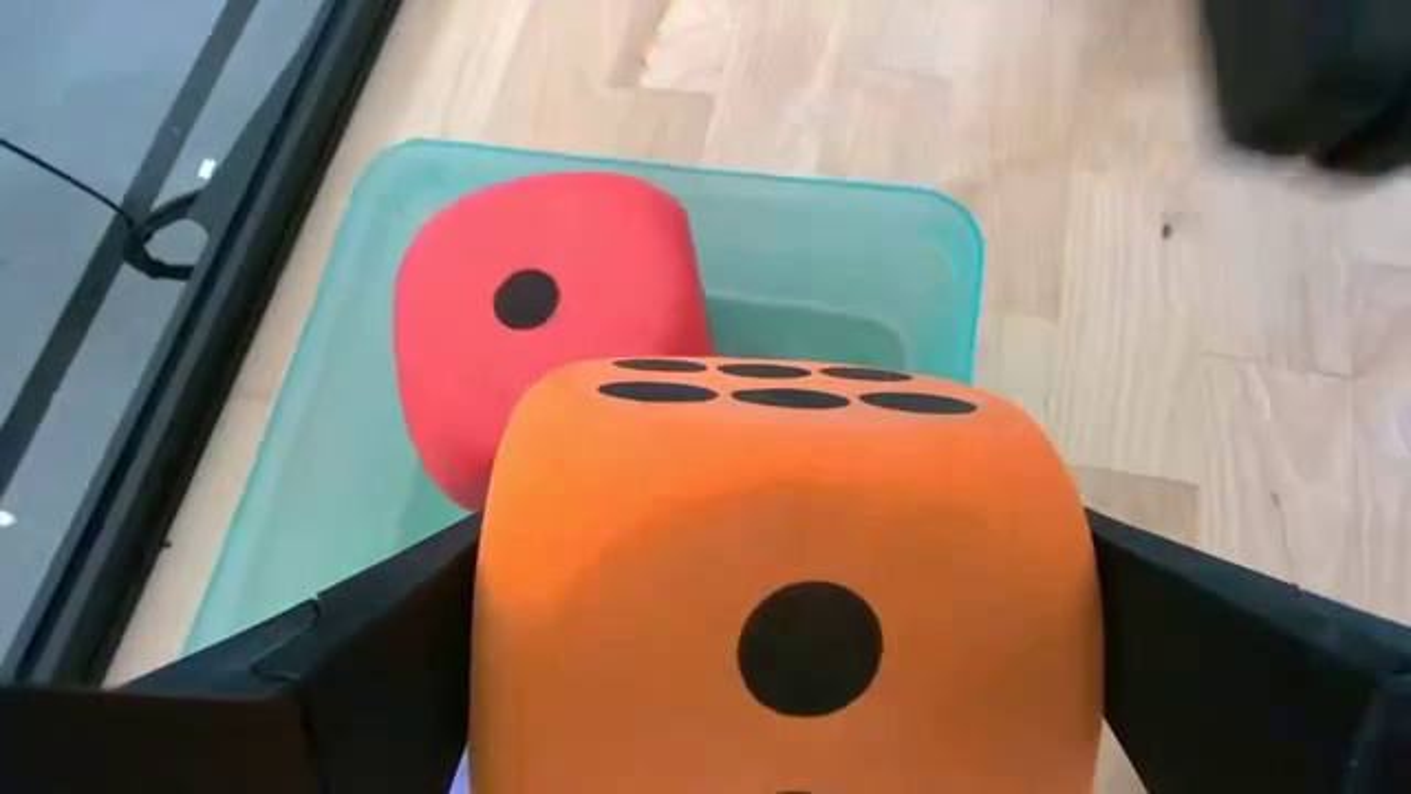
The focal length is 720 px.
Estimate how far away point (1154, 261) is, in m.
0.250
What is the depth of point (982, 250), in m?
0.257
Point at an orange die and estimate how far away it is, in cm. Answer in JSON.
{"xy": [794, 574], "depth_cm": 7.4}
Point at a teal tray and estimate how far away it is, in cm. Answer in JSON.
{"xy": [949, 243], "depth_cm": 25.9}
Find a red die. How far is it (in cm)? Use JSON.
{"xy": [541, 309], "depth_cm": 16.6}
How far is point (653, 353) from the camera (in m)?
0.161
